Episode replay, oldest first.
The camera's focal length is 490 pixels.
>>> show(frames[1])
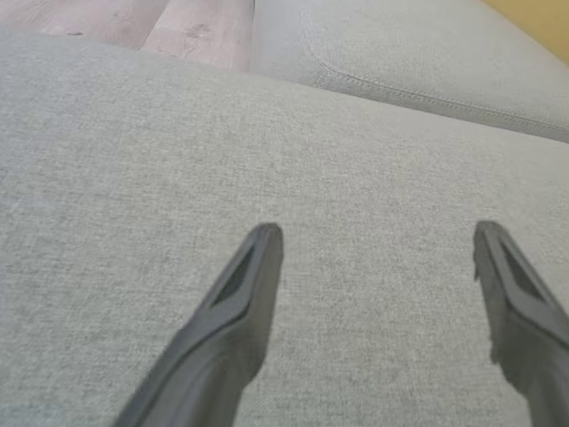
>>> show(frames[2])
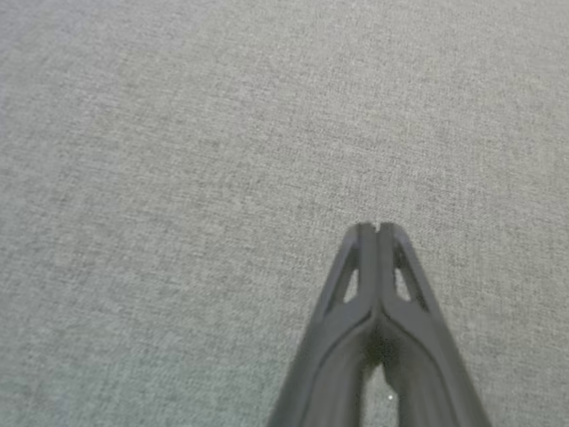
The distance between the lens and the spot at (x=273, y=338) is 14.2 cm.
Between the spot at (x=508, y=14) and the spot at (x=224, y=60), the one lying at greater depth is the spot at (x=508, y=14).
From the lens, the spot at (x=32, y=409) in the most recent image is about 13.1 cm away.
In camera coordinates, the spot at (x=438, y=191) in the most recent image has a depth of 17.6 cm.
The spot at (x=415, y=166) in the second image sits 18.3 cm from the camera.
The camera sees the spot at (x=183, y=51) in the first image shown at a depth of 132.0 cm.
